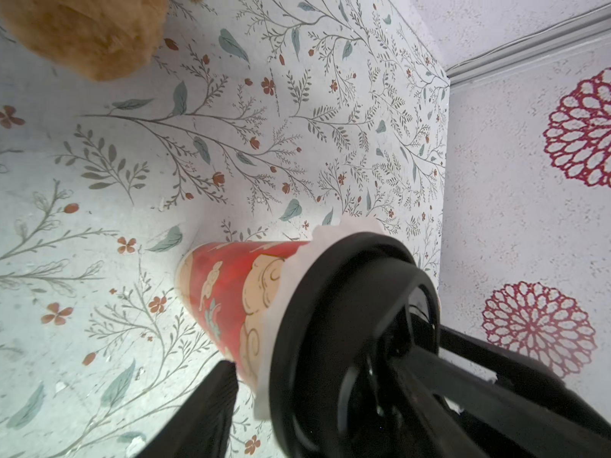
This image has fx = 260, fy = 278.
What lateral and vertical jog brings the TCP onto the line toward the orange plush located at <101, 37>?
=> 107 mm left / 110 mm up
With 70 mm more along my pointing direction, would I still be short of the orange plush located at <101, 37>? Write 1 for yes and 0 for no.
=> 1
